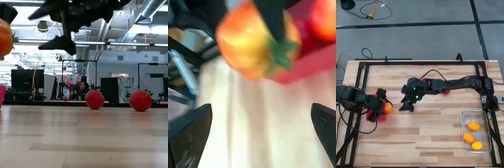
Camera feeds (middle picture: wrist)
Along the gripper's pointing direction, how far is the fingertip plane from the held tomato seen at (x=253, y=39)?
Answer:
Approximately 1.4 inches.
